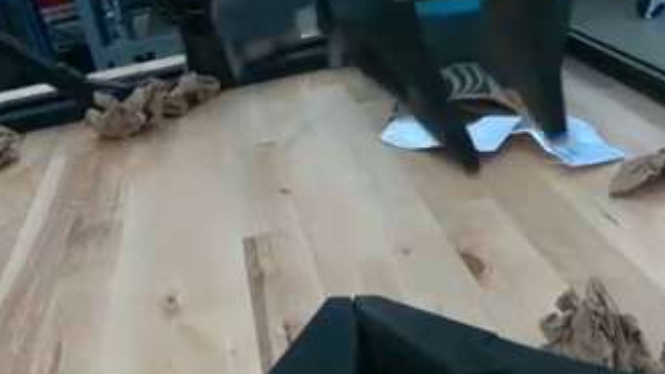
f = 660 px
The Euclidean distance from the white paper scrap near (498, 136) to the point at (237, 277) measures 23.8 centimetres.
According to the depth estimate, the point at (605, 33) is 296.6 centimetres from the camera.
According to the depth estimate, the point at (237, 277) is 42.2 centimetres from the camera.
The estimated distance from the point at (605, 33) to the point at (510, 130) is 272.7 centimetres.
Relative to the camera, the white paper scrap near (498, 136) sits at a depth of 52.4 centimetres.
